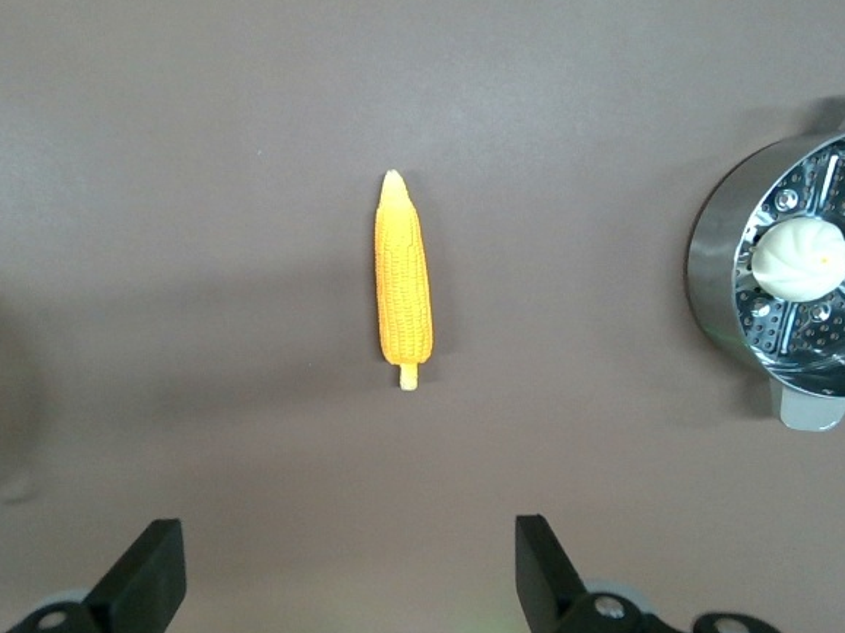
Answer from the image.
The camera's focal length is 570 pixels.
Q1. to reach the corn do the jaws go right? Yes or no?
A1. Yes

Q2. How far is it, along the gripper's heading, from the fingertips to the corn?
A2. Roughly 14 in.

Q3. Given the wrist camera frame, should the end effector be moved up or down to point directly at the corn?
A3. Needs to go up.

